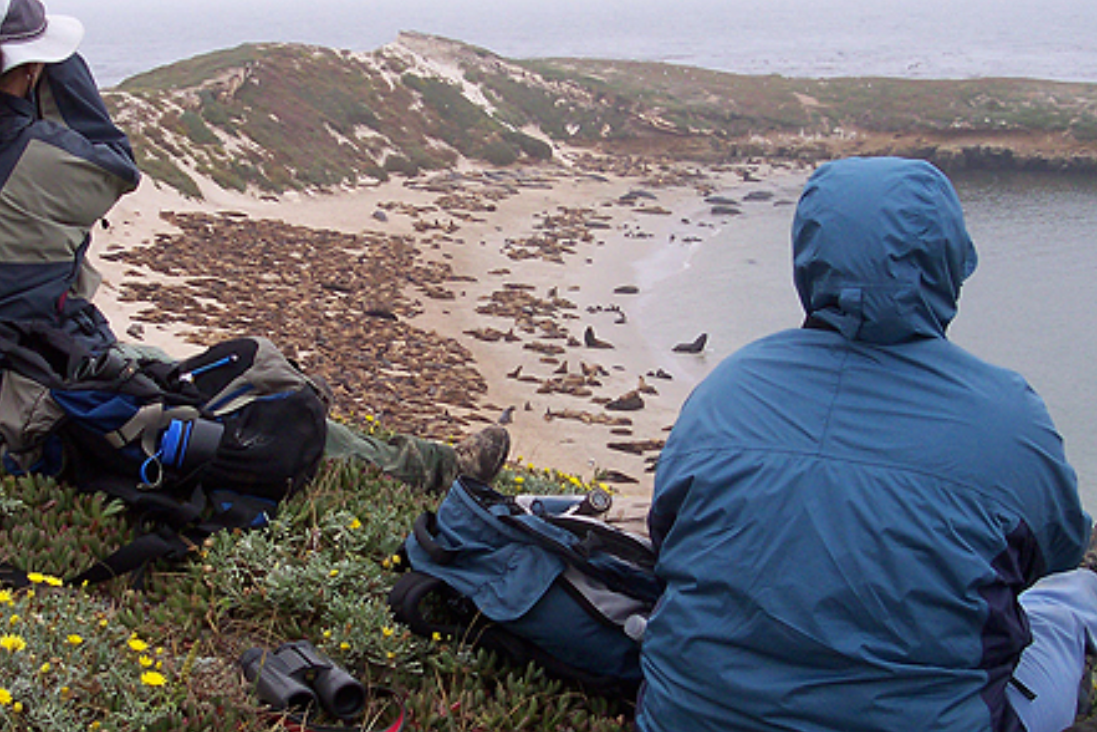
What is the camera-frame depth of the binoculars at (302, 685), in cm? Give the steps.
Edge pixels: (241, 668), (363, 687)
Physical size across the line of sight ≈ 35.5 cm
Size in the image = sqrt((363 - 241)^2 + (687 - 668)^2) = 123 px
Focal length ≈ 1200 px
Distance from the camera = focal length * physical size / size in the image = 1200 * 35.5 / 123 = 346.3 cm
